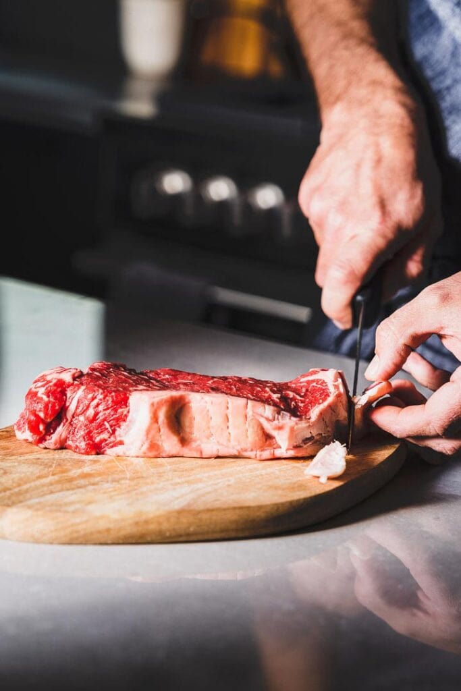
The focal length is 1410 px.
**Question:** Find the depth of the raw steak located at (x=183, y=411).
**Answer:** Depth: 104.2 cm.

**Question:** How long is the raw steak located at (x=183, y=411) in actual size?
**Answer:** Estimated 24.0 cm.

